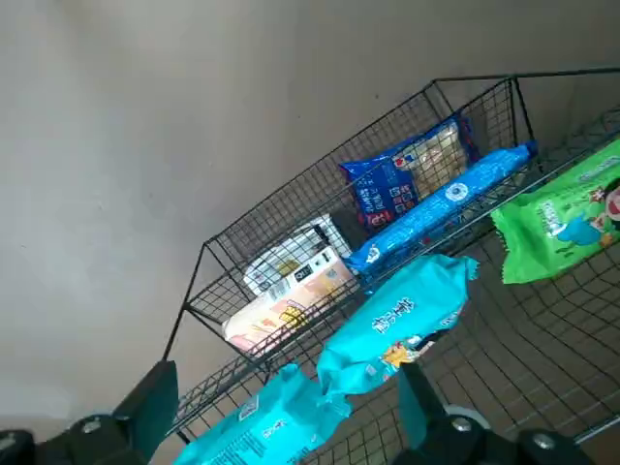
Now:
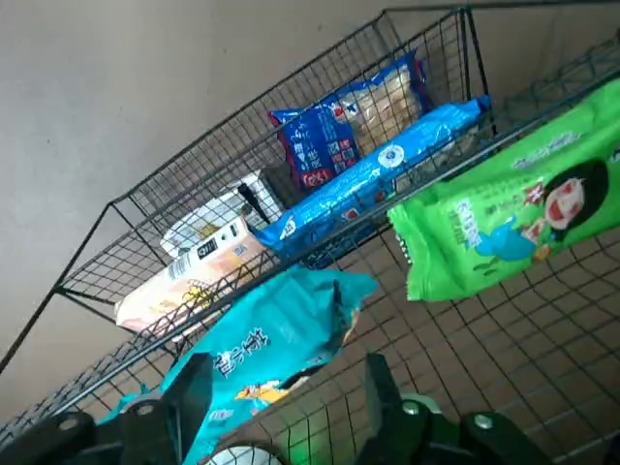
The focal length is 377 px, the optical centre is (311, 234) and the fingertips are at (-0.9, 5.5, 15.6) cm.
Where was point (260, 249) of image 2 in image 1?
[346, 274]
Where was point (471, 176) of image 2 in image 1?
[547, 188]
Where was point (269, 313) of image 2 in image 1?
[411, 287]
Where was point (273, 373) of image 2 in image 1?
[419, 328]
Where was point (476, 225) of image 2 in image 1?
[557, 218]
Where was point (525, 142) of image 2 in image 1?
[582, 165]
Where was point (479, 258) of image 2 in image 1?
[559, 243]
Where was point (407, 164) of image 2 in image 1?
[472, 197]
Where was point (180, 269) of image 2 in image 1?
[280, 291]
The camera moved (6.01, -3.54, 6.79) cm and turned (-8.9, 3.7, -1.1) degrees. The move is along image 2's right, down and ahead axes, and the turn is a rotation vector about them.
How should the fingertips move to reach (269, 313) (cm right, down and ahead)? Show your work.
Match in image 1: (411, 287)
Lens distortion: small
With the camera's turn undone = (411, 287) rotated by (8.9, -3.7, 1.1) degrees = (384, 229)
Disparity in x = 384 - 269 = 115 px
Pixels from centre = 384 - 311 = 73 px
Depth = (focal length * move right - pixels from centre * move ahead) / disparity = (377 * 6.01 - 73 * 6.79) / 115 = (2265.77 - 495.67) / 115 = 1770.1 / 115 = 15.4 cm
Right of the camera = (x - centre x) * depth / focal length = (269 - 311) * 15.4 / 377 = -1.7 cm
Down from the camera = (y - centre y) * depth / focal length = (313 - 234) * 15.4 / 377 = 3.2 cm
Offset = (right, down, depth) - fingertips = (-1.7, 3.2, 15.4) - (-0.9, 5.5, 15.6) = (-0.8, -2.3, -0.2) cm
Between the fingers? no
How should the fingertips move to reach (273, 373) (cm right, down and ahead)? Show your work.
Match in image 1: (419, 328)
Lens distortion: small
With the camera's turn undone = (419, 328) rotated by (8.9, -3.7, 1.1) degrees = (389, 268)
Disparity in x = 389 - 273 = 116 px
Pixels from centre = 389 - 311 = 78 px
Depth = (focal length * move right - pixels from centre * move ahead) / disparity = (377 * 6.01 - 78 * 6.79) / 116 = (2265.77 - 529.62) / 116 = 1736.15 / 116 = 15.0 cm
Right of the camera = (x - centre x) * depth / focal length = (273 - 311) * 15.0 / 377 = -1.5 cm
Down from the camera = (y - centre y) * depth / focal length = (373 - 234) * 15.0 / 377 = 5.5 cm
Offset = (right, down, depth) - fingertips = (-1.5, 5.5, 15.0) - (-0.9, 5.5, 15.6) = (-0.6, 0.0, -0.6) cm
Between the fingers? yes
